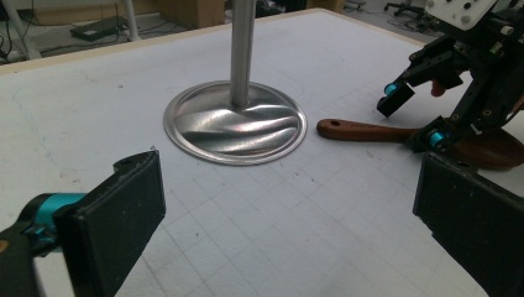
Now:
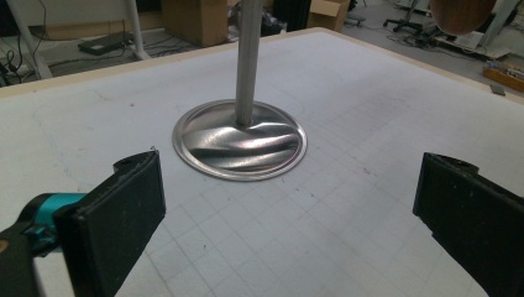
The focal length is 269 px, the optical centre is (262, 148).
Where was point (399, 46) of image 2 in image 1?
[401, 30]
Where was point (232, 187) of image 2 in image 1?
[227, 172]
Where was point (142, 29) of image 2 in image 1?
[136, 13]
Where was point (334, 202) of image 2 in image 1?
[336, 187]
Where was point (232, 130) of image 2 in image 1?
[228, 112]
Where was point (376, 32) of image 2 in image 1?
[376, 16]
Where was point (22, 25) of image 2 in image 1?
[10, 9]
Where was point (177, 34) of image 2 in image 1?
[172, 18]
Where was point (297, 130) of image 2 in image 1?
[296, 112]
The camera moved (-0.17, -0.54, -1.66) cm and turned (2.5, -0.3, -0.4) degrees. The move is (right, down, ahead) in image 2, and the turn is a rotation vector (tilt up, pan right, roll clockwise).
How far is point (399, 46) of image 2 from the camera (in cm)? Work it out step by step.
In image 1: (401, 30)
Lens distortion: small
With the camera's turn undone = (401, 30) rotated by (-2.5, 0.3, 0.4) degrees = (401, 44)
Parallax in x = 401 - 399 = 2 px, too small to triangulate
Estimated depth ≈ 311.2 cm
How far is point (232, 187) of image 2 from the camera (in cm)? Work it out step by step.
In image 1: (227, 172)
Lens distortion: small
With the camera's turn undone = (227, 172) rotated by (-2.5, 0.3, 0.4) degrees = (228, 184)
Parallax in x = 228 - 232 = -4 px, too small to triangulate
Estimated depth ≈ 24.4 cm
